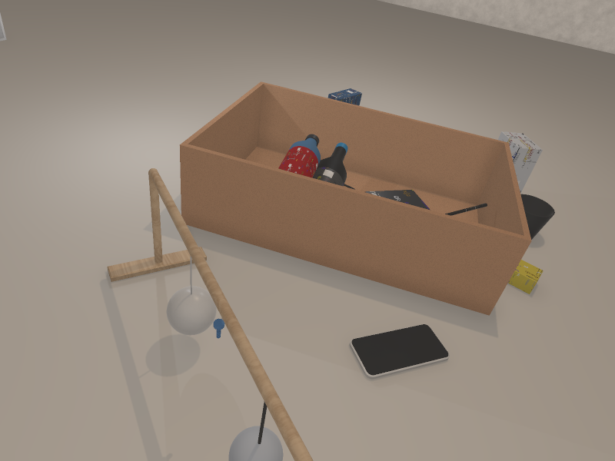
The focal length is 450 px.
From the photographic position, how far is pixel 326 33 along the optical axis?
2.336 meters

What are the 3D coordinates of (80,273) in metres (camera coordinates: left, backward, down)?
(0.372, -0.731, 0.070)

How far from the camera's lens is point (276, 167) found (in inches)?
43.56

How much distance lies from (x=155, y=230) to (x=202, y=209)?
0.138m

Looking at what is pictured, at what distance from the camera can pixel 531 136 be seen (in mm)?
1558

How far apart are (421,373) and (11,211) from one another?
77.9 centimetres

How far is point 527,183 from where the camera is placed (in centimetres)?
125.2

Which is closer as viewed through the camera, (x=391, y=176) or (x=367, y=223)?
(x=367, y=223)

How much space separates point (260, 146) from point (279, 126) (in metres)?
0.081

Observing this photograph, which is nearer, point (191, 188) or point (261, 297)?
point (261, 297)

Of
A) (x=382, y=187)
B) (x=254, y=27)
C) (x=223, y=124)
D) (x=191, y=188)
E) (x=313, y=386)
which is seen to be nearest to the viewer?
(x=313, y=386)

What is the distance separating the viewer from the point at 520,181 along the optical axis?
1.092 meters

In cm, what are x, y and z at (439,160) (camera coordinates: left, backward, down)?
(-31.6, -107.0, -16.7)

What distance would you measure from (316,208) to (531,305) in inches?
17.54

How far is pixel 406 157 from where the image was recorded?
1.089 meters

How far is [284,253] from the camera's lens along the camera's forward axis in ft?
2.778

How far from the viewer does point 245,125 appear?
1.046 m
